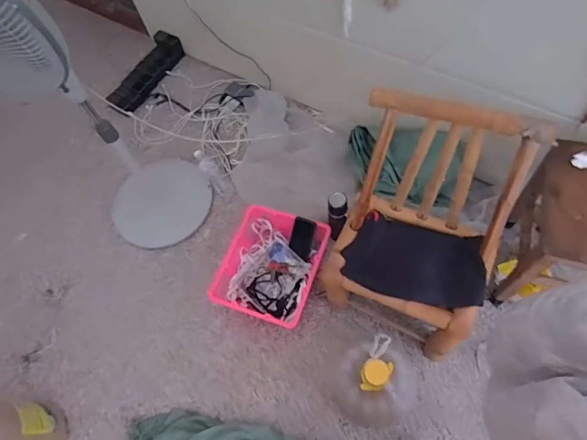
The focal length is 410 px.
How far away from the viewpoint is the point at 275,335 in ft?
4.39

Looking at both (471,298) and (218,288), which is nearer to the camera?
(471,298)

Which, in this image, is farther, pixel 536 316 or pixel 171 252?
pixel 171 252

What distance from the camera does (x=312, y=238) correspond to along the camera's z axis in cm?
140.3

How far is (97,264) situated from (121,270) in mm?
102

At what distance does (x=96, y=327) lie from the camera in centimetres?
141.6

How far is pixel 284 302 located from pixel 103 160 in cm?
110.7

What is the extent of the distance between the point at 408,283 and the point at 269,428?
0.60 metres

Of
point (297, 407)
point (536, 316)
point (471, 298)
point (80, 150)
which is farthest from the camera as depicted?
point (80, 150)

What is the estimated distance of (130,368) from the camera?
132.8 centimetres

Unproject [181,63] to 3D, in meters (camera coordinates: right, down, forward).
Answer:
(-0.539, -0.757, 1.957)

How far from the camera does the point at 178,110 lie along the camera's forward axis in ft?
6.01

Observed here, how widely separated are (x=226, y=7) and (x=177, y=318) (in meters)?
1.19

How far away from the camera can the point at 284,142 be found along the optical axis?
1.54 metres

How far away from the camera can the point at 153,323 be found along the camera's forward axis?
54.70 inches

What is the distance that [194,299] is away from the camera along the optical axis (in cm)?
141.4

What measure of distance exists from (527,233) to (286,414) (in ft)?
2.92

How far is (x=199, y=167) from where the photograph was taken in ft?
5.27

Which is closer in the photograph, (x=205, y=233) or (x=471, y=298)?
(x=471, y=298)

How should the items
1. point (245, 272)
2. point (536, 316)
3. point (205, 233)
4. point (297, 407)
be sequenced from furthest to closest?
1. point (205, 233)
2. point (245, 272)
3. point (297, 407)
4. point (536, 316)

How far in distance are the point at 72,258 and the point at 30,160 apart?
0.63 m

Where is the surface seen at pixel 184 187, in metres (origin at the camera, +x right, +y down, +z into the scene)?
(-0.421, -0.126, 1.570)

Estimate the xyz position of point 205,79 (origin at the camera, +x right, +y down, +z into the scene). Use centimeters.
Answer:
(-41.3, -65.5, 189.4)
